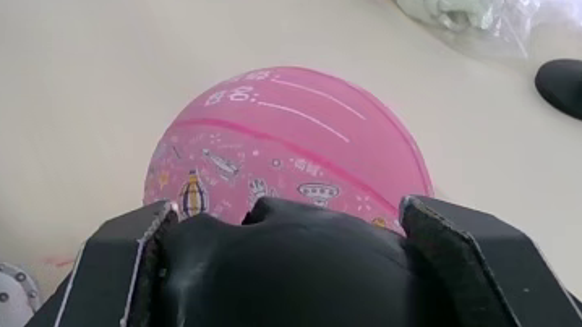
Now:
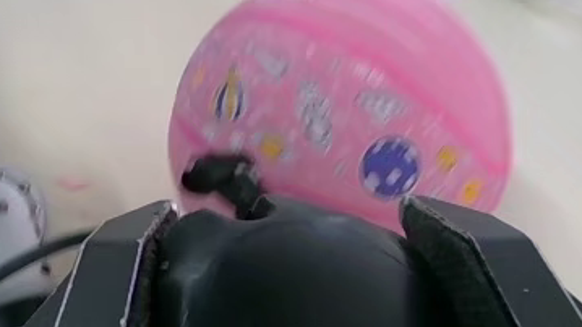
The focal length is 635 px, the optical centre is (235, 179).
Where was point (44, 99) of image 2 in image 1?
[29, 182]
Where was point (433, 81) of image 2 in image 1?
[360, 161]
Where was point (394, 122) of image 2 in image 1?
[333, 202]
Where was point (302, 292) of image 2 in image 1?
on the gripper
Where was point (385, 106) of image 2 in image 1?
[323, 191]
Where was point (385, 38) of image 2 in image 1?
[317, 127]
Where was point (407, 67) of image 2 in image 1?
[337, 151]
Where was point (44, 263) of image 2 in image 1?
out of view
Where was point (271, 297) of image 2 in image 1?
on the gripper
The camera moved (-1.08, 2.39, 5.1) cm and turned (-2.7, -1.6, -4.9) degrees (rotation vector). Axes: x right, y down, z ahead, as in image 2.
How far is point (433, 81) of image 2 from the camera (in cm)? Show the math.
Same point in image 1: (360, 161)
Lens distortion: small
With the camera's turn undone = (360, 161) rotated by (2.7, 1.6, 4.9) degrees = (381, 142)
Disparity in y = 142 - 81 = 61 px
Pixels from centre = 142 - 179 = -37 px
Depth = (focal length * move down - pixels from centre * move ahead) / disparity = (635 * 2.39 - (-37) * 5.1) / 61 = (1517.65 - (-188.7)) / 61 = 1706.35 / 61 = 28.0 cm
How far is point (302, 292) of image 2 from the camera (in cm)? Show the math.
Same point in image 1: it moves with the camera, so can't triangulate
Depth ≈ 7.2 cm
